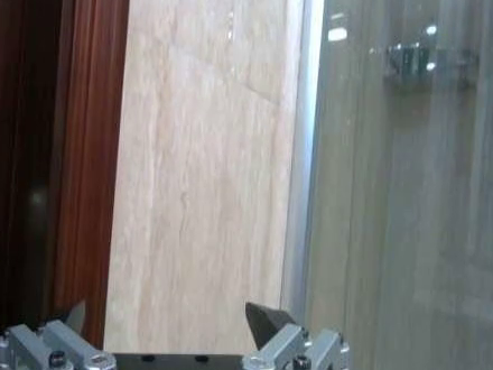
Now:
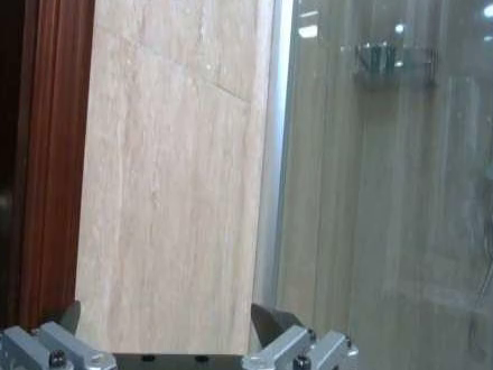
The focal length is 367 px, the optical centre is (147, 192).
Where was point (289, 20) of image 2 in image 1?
[319, 21]
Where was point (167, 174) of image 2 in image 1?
[197, 174]
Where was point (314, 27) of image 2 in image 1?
[343, 29]
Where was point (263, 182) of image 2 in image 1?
[292, 185]
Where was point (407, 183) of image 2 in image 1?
[446, 187]
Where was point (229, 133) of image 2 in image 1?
[258, 135]
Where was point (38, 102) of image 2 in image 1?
[73, 100]
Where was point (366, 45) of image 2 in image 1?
[398, 46]
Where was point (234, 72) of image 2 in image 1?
[264, 73]
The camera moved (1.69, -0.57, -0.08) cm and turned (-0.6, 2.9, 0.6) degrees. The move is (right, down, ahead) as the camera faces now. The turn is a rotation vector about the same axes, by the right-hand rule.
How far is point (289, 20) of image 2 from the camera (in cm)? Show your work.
In image 1: (319, 21)
Lens distortion: small, but non-square pixels can throw off triangulation
Depth by eye ≈ 78.8 cm
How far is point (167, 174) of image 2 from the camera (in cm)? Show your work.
In image 1: (197, 174)
Lens distortion: small
Corrected for the turn = (197, 174) rotated by (0.6, -2.9, -0.6) degrees = (178, 170)
Disparity in x = 178 - 167 = 11 px
Pixels from centre = 178 - 147 = 31 px
Depth = (focal length × move right - pixels from centre × move ahead) / disparity = (367 × 1.69 - 31 × (-0.08)) / 11 = (620.23 - (-2.48)) / 11 = 622.71 / 11 = 56.6 cm
